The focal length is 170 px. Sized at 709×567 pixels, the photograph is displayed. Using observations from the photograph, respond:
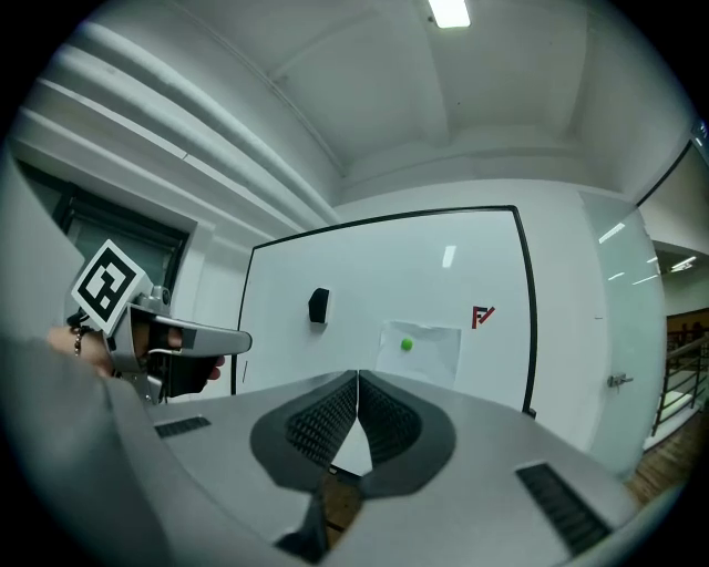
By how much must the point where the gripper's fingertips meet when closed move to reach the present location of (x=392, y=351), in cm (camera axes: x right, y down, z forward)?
(10.6, 13.2, 33.0)

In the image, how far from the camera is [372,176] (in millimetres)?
1701

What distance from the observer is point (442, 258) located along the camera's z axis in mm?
441

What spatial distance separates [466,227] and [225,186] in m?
1.228

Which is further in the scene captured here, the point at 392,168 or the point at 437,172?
the point at 392,168

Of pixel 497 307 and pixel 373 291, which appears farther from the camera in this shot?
pixel 373 291

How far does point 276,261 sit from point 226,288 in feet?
1.529

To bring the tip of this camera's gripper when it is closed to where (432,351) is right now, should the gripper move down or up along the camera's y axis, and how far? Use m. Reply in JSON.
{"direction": "down", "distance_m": 0.121}

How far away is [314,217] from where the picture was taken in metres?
1.105

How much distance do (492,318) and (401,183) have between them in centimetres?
161.1

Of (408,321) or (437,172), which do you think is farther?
(437,172)

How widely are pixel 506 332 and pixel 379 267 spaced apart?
0.397 m

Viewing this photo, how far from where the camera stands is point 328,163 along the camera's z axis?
1.719m

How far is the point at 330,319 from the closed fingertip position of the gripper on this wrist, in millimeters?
448

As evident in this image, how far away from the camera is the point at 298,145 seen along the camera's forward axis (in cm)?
132.2

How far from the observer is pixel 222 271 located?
85.9 centimetres

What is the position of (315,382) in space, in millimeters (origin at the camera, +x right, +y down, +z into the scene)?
(-24, 57, 88)

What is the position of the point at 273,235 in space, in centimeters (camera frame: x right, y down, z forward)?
(-63.9, -37.6, 117.8)

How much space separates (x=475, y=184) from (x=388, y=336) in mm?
1472

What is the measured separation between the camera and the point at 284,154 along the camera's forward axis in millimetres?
1198

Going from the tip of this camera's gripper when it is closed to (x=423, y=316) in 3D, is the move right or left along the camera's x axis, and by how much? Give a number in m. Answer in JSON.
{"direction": "right", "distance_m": 0.187}

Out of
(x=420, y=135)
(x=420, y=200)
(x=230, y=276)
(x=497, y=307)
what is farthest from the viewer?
(x=420, y=135)

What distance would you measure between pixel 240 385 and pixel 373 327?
77.3 centimetres

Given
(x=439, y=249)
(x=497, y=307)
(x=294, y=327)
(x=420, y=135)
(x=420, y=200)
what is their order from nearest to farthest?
(x=497, y=307)
(x=439, y=249)
(x=294, y=327)
(x=420, y=200)
(x=420, y=135)

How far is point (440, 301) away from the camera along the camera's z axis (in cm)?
41.7

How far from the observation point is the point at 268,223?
1.121 m

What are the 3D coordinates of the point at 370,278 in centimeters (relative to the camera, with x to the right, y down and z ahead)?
(4.3, -1.8, 51.8)
